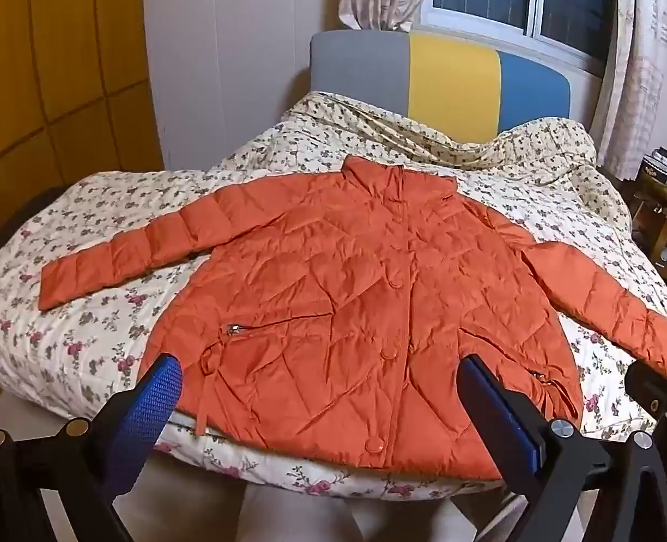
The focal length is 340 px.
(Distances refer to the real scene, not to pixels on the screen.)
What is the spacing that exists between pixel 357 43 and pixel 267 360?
1.255 m

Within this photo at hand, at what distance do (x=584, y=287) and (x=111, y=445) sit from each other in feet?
1.989

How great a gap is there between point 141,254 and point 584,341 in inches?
27.88

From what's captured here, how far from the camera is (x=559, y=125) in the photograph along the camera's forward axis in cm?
111.2

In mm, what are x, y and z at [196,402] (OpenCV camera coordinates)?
(-140, 138, 311)

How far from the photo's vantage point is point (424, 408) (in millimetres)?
303

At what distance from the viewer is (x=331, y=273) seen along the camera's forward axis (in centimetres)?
45.0

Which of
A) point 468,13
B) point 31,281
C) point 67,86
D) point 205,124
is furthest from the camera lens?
point 205,124

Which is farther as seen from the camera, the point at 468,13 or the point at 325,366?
the point at 468,13

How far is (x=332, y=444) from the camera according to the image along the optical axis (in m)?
0.287

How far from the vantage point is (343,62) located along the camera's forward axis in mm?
1137

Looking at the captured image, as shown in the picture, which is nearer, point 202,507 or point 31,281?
point 31,281

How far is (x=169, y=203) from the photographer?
2.131 ft

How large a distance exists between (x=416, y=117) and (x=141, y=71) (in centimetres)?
147.0

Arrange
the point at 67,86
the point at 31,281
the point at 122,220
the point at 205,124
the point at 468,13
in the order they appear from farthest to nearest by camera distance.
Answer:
the point at 205,124, the point at 468,13, the point at 67,86, the point at 122,220, the point at 31,281

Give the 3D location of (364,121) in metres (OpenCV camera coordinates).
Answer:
(0.124, -0.572, 1.202)

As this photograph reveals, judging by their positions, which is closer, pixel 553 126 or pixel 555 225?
pixel 555 225

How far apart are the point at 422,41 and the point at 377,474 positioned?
4.609 ft

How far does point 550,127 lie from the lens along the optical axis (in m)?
1.126

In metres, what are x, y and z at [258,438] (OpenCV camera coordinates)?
(-0.072, 0.163, 0.294)

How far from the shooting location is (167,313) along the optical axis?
1.233 ft

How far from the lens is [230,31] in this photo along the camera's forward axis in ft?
4.321

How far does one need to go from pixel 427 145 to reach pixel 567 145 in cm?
64.3
